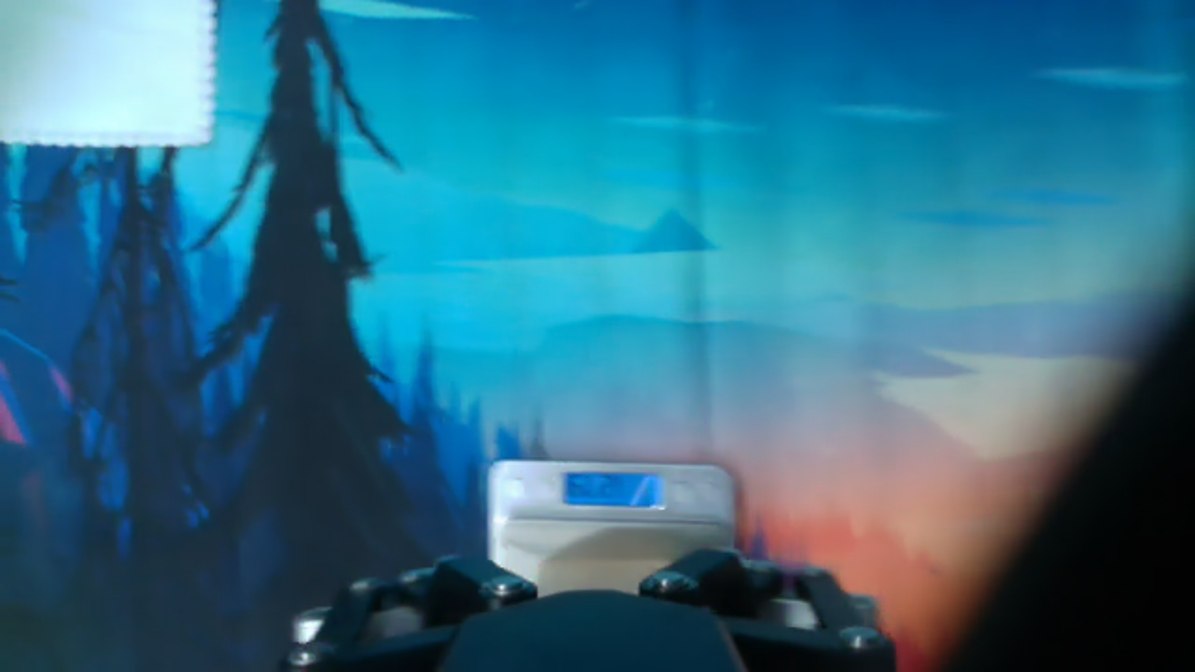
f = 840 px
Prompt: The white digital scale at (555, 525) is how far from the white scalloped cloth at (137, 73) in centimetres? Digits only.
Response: 27.9

